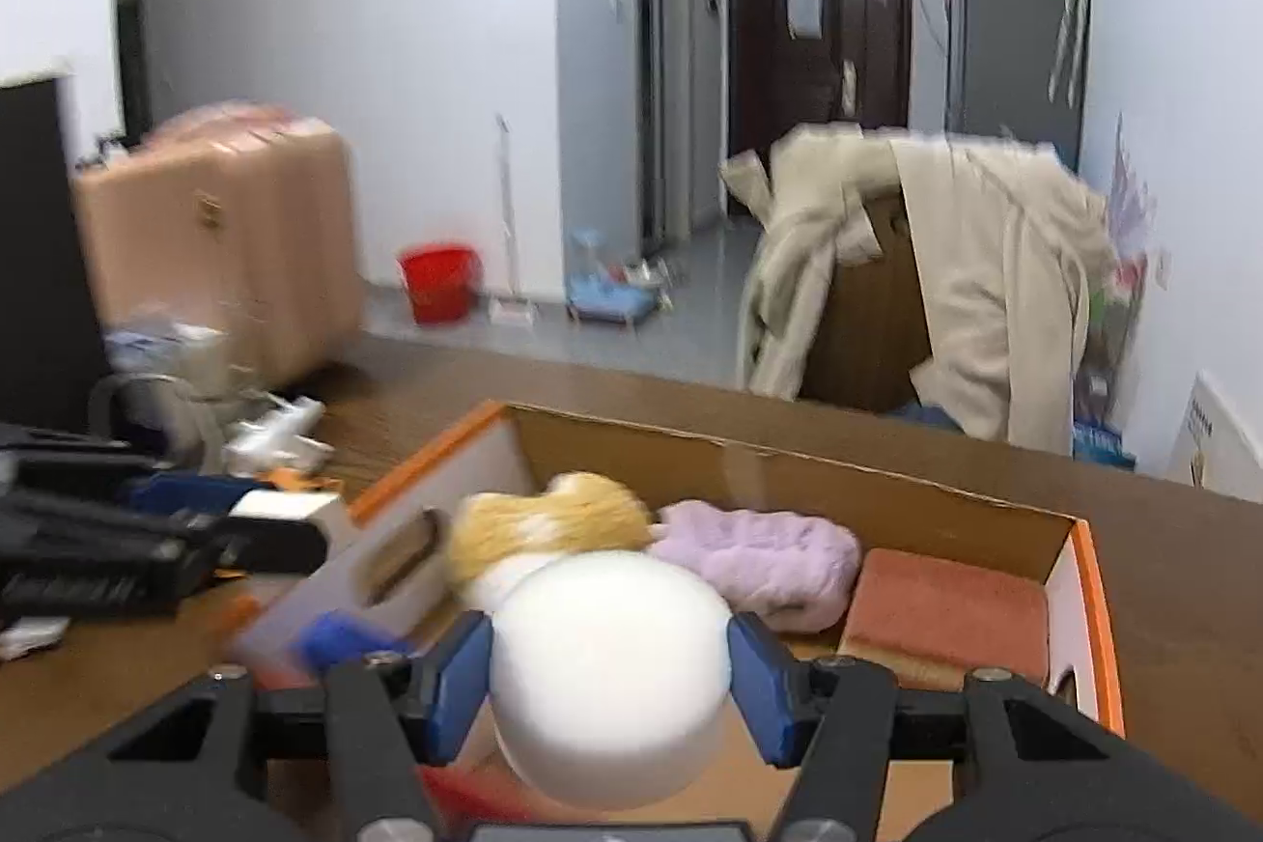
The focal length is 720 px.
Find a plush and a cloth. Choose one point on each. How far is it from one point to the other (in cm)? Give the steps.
Plush: pixel (551, 520), depth ≈ 34.0 cm
Cloth: pixel (759, 549), depth ≈ 34.2 cm
Gap across the image ≈ 10.1 cm
Depth gap = 34.2 - 34.0 = 0.2 cm
Total distance = sqrt(gap across the image^2 + depth gap^2) = sqrt(10.1^2 + 0.2^2) = 10.1 cm
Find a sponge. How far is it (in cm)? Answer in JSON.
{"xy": [947, 617], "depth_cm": 30.4}
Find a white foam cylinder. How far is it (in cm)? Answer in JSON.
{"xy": [609, 685], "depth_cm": 12.9}
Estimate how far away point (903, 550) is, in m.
0.350
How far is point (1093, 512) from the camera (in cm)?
42.7
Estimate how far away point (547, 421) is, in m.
0.412
